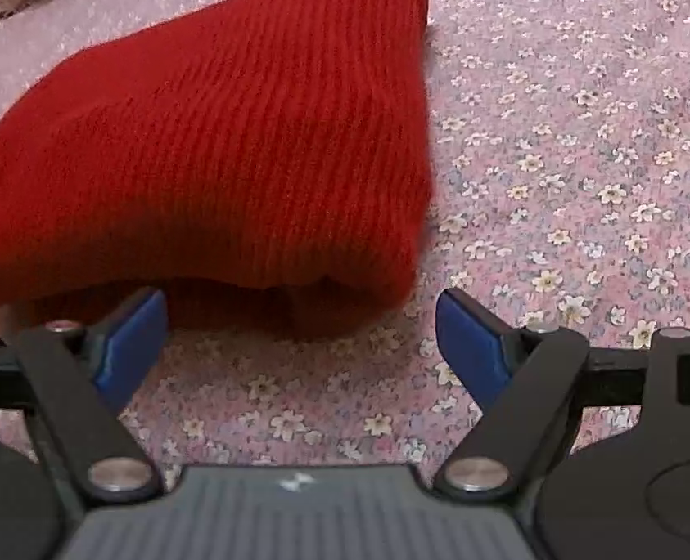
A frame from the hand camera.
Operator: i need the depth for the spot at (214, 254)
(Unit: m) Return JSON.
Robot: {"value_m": 0.193}
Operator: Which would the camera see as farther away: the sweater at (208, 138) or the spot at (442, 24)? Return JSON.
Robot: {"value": "spot at (442, 24)"}
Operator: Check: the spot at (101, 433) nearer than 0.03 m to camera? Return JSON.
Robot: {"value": false}
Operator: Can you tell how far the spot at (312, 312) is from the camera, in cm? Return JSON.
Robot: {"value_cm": 22.3}
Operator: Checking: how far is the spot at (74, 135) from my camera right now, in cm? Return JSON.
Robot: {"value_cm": 21.7}
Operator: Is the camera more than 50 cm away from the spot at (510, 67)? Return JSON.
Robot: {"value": false}
